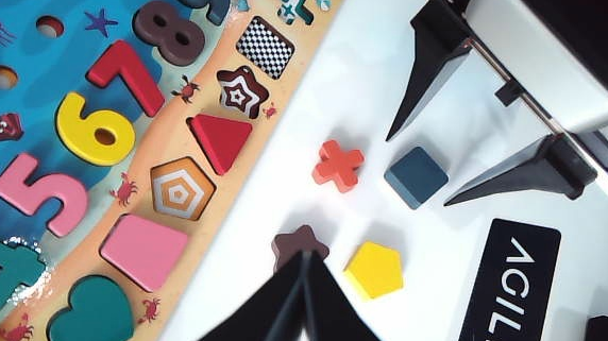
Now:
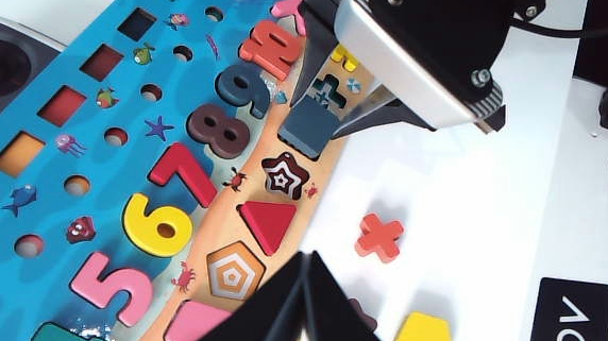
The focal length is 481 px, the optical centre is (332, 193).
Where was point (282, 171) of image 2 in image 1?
[239, 87]
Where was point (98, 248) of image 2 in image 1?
[26, 149]
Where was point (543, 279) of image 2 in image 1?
[495, 220]
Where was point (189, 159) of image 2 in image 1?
[134, 61]
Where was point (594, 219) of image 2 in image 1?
hidden
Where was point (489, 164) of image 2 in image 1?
[456, 100]
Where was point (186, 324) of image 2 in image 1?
[126, 239]
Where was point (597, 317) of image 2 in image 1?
[542, 259]
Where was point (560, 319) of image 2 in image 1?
[507, 259]
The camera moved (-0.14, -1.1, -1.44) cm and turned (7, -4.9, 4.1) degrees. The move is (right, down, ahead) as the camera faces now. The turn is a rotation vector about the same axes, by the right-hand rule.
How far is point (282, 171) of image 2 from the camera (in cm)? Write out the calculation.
Match in image 1: (239, 87)
Lens distortion: small
With the camera's turn undone = (239, 87) rotated by (-7, 4.9, -4.1) degrees = (277, 153)
Parallax in y = 153 - 171 = -18 px
Pixels from centre = 153 - 193 = -40 px
Depth = (focal length · move down - pixels from centre · move ahead) / parallax = (481 · (-1.1) - (-40) · (-1.44)) / (-18) = (-529.1 - 57.6) / (-18) = -586.7 / (-18) = 32.6 cm
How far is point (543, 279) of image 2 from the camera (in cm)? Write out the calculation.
Match in image 1: (495, 220)
Lens distortion: small
With the camera's turn undone = (495, 220) rotated by (-7, 4.9, -4.1) degrees = (549, 268)
Parallax in y = 268 - 279 = -11 px
Pixels from centre = 268 - 193 = 75 px
Depth = (focal length · move down - pixels from centre · move ahead) / parallax = (481 · (-1.1) - 75 · (-1.44)) / (-11) = (-529.1 - (-108)) / (-11) = -421.1 / (-11) = 38.3 cm
